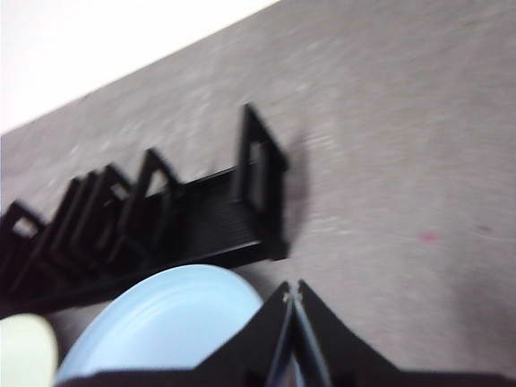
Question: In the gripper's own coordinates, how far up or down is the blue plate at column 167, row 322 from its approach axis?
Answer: 13.8 cm down

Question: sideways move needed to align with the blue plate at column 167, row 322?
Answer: 10.6 cm to the left

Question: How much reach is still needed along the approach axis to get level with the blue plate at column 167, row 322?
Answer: 17.1 cm

